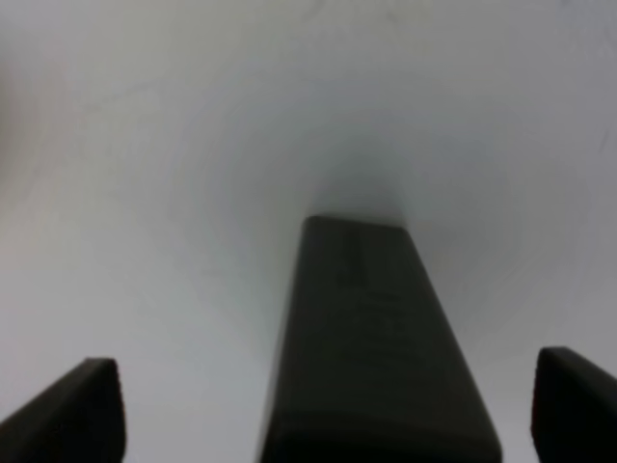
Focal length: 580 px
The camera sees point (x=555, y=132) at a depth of 16.5 cm.
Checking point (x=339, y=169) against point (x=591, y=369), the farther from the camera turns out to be point (x=339, y=169).
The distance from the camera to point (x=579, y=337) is 18.1 cm.
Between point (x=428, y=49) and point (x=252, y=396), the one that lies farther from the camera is point (x=252, y=396).
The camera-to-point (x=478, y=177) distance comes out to 16.9 cm.
